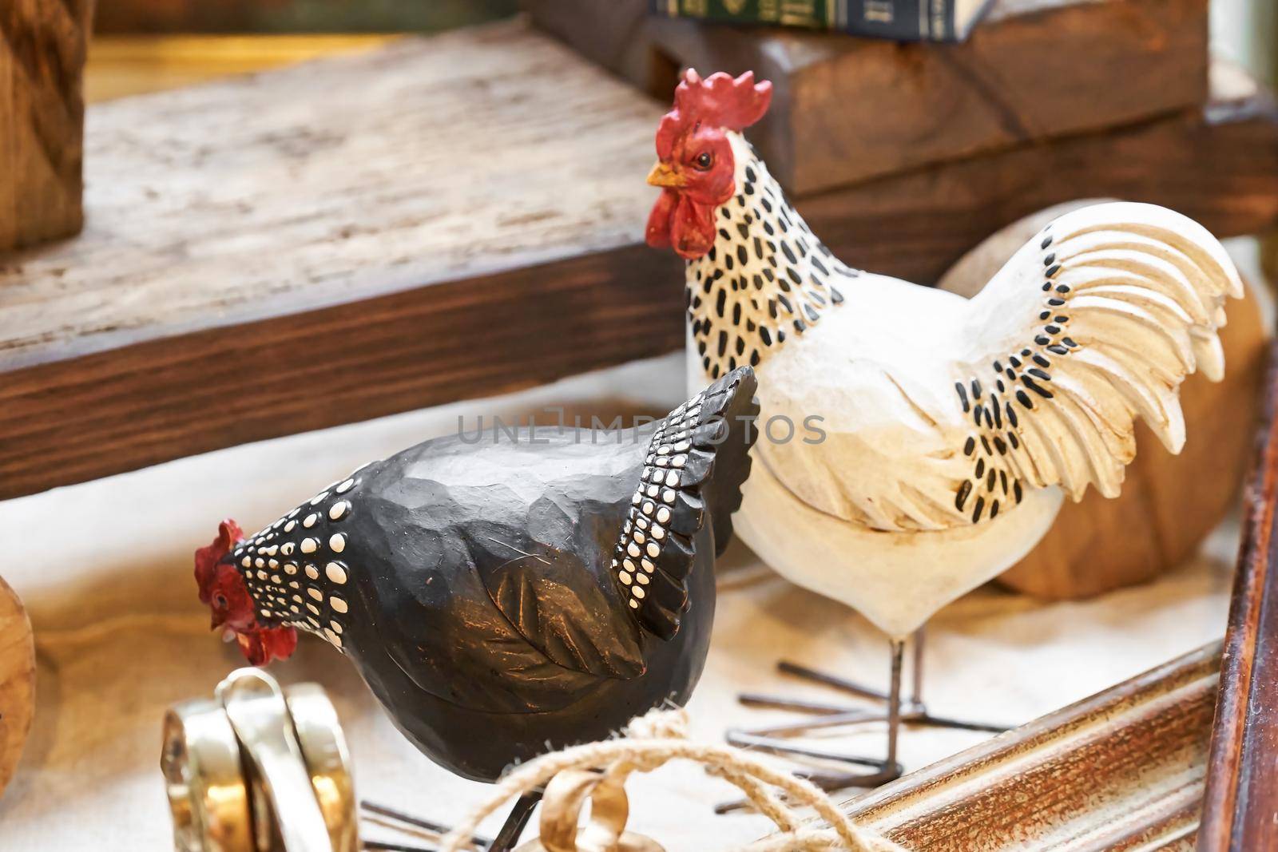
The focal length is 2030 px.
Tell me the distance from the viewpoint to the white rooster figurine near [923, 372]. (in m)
Depth: 0.72 metres.
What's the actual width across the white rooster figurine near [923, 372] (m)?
Roughly 0.21 metres.
